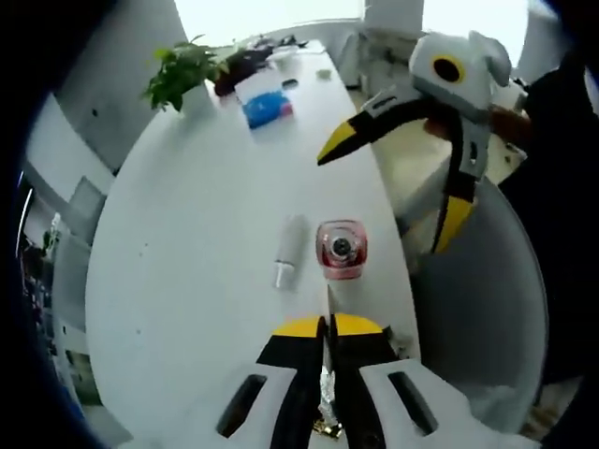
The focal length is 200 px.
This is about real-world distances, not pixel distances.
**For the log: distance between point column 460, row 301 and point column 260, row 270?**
0.325 metres

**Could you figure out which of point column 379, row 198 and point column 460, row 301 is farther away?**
Point column 379, row 198

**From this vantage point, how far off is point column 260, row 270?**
0.315 metres

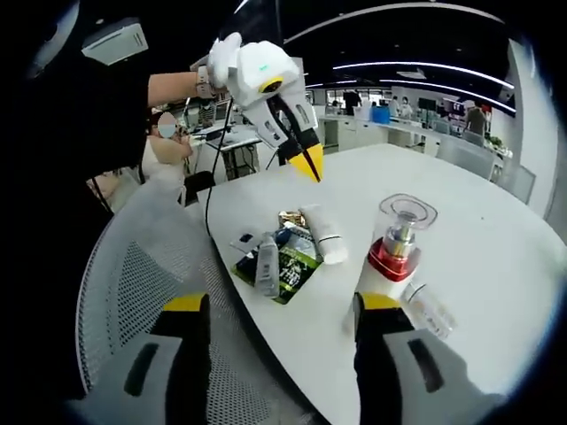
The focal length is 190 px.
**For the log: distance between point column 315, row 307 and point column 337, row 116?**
3.662 metres

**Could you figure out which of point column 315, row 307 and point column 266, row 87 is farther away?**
Point column 315, row 307

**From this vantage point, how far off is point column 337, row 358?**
0.152 metres

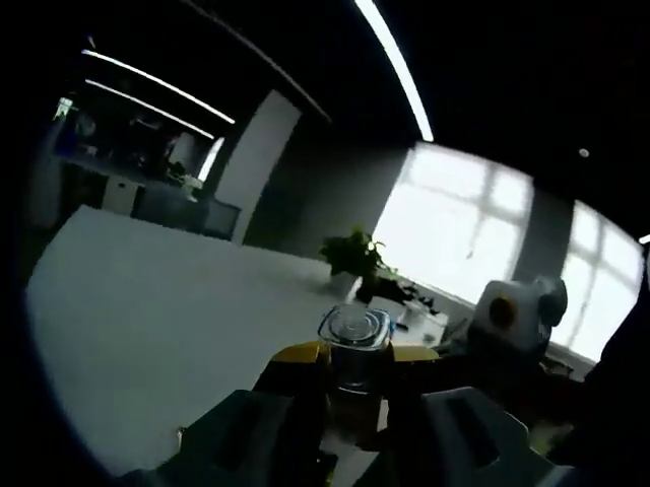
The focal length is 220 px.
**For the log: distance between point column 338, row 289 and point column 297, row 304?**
0.408 metres

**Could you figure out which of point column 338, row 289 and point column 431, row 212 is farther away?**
Point column 431, row 212

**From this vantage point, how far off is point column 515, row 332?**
0.119 metres

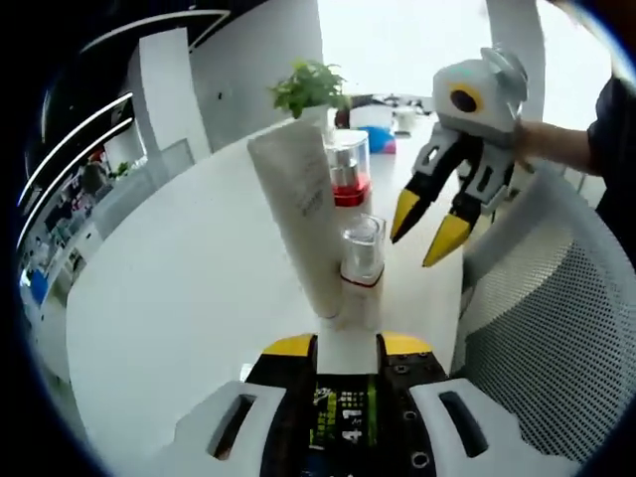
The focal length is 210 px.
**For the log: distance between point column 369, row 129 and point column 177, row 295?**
0.603 metres

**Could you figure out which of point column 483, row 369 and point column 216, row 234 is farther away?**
Point column 216, row 234

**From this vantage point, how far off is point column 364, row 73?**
1.590 metres

